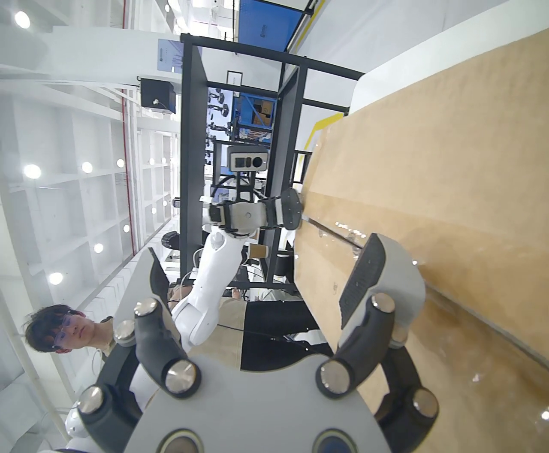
the point at x=428, y=324 depth (from camera) = 10.8cm.
range to the point at x=81, y=72 = 257.6cm.
closer to viewer the point at x=67, y=267 vs the point at x=387, y=172 = The point at x=387, y=172.
distance from camera to the point at x=56, y=124 = 298.8cm.
the point at x=282, y=104 distance from viewpoint = 84.0cm.
3D dist the point at x=56, y=124 to the point at x=282, y=104 = 416.7cm.
distance from the point at x=254, y=52 to the point at x=67, y=267 = 473.9cm.
3D distance between the point at x=387, y=172 and the point at x=428, y=324 = 9.9cm.
